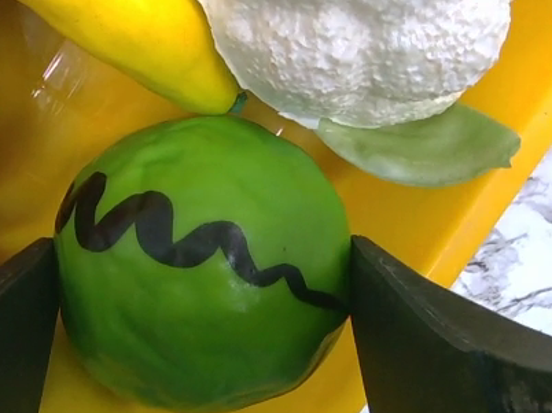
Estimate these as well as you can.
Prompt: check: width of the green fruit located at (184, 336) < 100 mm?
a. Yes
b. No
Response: a

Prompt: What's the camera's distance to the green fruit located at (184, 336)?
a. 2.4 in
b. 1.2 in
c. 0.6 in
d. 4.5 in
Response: d

